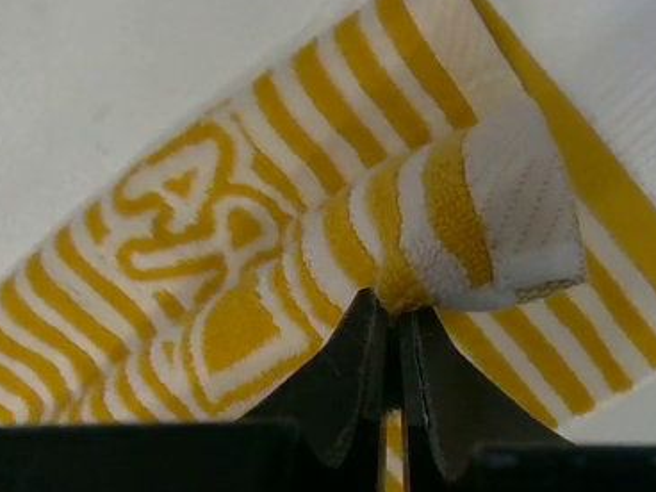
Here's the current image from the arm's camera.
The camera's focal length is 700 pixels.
> Looking at this photo, would you say the point at column 626, row 344 is nearer to the camera than the point at column 419, row 278?
A) No
B) Yes
A
> How far does the camera sit from the point at column 614, row 47?
A) 12.2 inches
B) 8.3 inches
B
> depth from camera for the point at column 647, row 198
A) 30.3 inches
B) 16.1 inches
C) 56.7 inches
D) 8.6 inches
D
